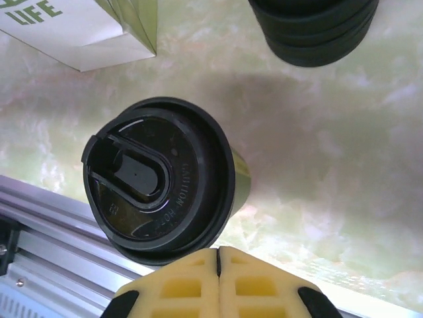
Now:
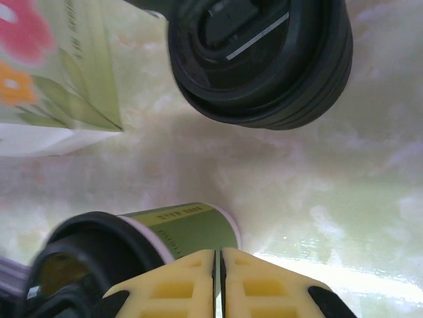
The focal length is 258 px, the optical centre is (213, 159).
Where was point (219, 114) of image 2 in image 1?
[279, 14]
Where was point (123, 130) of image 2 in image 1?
[156, 54]
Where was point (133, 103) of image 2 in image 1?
[172, 32]
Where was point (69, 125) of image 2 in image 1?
[121, 23]
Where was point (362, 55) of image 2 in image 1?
[381, 17]
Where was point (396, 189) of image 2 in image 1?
[389, 121]
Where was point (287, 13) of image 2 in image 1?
out of view
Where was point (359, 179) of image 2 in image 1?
[361, 112]
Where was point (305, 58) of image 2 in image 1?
out of view
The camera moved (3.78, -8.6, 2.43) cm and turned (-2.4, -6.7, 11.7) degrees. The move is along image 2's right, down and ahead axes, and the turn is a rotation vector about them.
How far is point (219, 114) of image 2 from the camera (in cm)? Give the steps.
Same point in image 1: (279, 14)
Lens distortion: small
Corrected for the turn = (279, 14) rotated by (2.4, 6.7, -11.7) degrees = (280, -20)
Disparity in y = -20 - 114 = -134 px
Pixels from centre = -20 - 159 = -179 px
Depth = (focal length · move down - pixels from centre · move ahead) / disparity = (258 · (-8.6) - (-179) · 2.43) / (-134) = (-2218.8 - (-434.97)) / (-134) = -1783.83 / (-134) = 13.3 cm
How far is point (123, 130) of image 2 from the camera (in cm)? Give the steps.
Same point in image 1: (156, 54)
Lens distortion: small
Corrected for the turn = (156, 54) rotated by (2.4, 6.7, -11.7) degrees = (165, 55)
Disparity in y = 55 - 130 = -75 px
Pixels from centre = 55 - 159 = -104 px
Depth = (focal length · move down - pixels from centre · move ahead) / disparity = (258 · (-8.6) - (-104) · 2.43) / (-75) = (-2218.8 - (-252.72)) / (-75) = -1966.08 / (-75) = 26.2 cm
